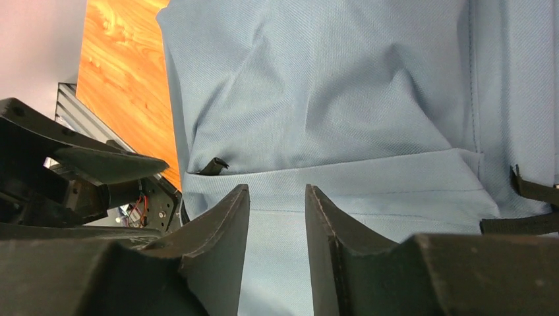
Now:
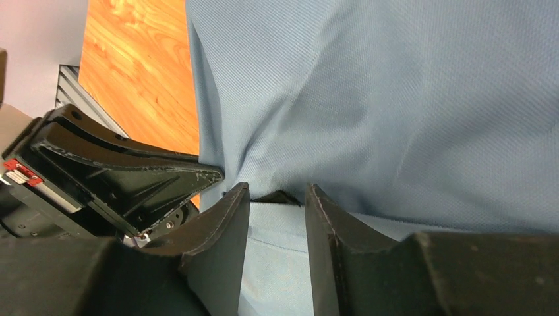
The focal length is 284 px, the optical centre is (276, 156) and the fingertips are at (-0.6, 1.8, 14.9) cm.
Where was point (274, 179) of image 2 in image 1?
[221, 148]
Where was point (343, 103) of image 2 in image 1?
[268, 79]
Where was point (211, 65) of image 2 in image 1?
[176, 64]
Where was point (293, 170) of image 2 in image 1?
[234, 138]
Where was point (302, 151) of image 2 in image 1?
[242, 122]
